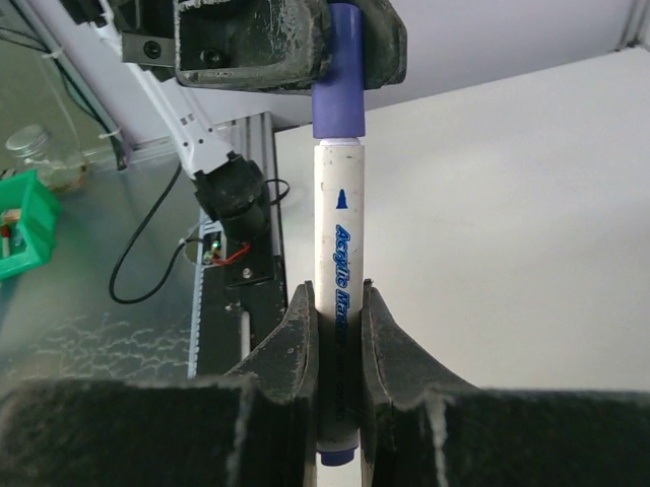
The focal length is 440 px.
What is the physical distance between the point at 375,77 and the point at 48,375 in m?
0.66

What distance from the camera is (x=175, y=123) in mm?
522

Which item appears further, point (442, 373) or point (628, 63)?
point (628, 63)

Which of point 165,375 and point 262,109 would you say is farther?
point 262,109

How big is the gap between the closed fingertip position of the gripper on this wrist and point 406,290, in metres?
0.43

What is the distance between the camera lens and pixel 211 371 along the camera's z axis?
547mm

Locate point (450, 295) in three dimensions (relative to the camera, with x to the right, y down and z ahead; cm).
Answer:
(15.8, 6.6, 54.5)

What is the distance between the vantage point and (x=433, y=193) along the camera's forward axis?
658 millimetres

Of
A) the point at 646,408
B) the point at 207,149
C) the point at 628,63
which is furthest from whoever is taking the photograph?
the point at 628,63

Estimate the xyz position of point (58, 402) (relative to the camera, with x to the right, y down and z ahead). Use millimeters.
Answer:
(-20, 12, 34)

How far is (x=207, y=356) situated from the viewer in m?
0.56

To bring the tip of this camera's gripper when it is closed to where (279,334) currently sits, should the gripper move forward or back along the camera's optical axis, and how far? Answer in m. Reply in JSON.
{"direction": "back", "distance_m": 0.052}

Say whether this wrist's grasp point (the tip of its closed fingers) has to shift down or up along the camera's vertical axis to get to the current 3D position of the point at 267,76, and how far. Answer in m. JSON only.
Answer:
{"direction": "up", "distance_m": 0.059}

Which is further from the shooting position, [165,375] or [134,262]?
[134,262]

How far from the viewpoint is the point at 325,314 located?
0.11 meters

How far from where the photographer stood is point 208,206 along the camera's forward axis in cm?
59.3

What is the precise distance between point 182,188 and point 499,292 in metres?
0.55

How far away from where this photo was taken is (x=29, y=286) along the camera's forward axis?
713mm

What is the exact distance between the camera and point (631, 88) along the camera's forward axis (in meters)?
0.71

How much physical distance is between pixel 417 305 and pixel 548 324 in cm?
15.3

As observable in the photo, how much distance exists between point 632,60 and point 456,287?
1.921 ft

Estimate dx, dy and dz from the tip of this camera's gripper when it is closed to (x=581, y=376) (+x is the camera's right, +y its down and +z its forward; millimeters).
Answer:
(268, 126, 302)

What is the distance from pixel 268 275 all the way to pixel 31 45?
532mm

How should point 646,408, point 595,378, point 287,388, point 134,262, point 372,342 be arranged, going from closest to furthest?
point 646,408, point 287,388, point 372,342, point 595,378, point 134,262

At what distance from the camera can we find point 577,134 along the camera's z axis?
0.67 m

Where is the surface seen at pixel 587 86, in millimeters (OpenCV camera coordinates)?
(459, -274, 736)

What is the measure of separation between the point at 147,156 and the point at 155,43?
0.78m
